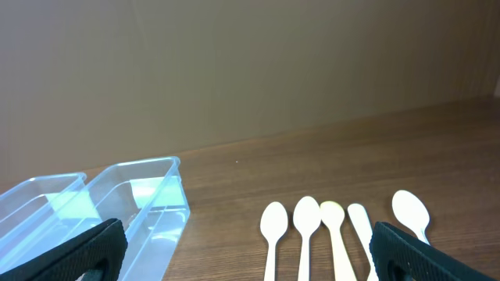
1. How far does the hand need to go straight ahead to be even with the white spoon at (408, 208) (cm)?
18.0 centimetres
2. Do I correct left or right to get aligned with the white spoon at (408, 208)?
Right
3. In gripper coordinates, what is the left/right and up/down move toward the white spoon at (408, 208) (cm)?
Right by 20.1 centimetres / down by 13.7 centimetres
